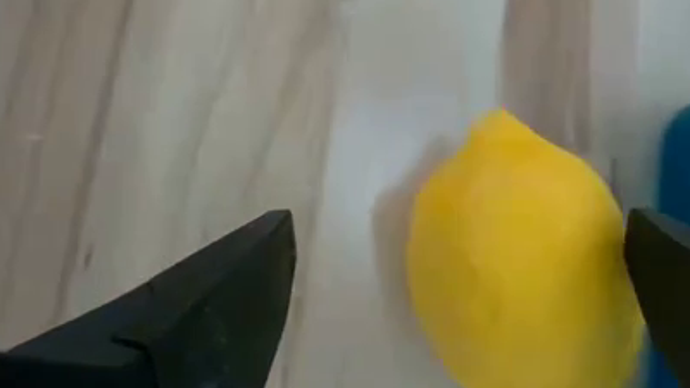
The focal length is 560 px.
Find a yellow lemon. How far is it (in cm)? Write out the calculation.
Location: (523, 294)
Opposite edges: (423, 186), (632, 372)
Apparent size = sqrt((632 - 423)^2 + (372 - 186)^2) = 280 px
Real size ≈ 5.9 cm
Depth = focal length * real size / apparent size = 560 * 5.9 / 280 = 11.8 cm
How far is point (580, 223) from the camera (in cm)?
11.1
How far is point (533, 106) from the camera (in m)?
0.16
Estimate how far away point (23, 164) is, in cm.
12.9
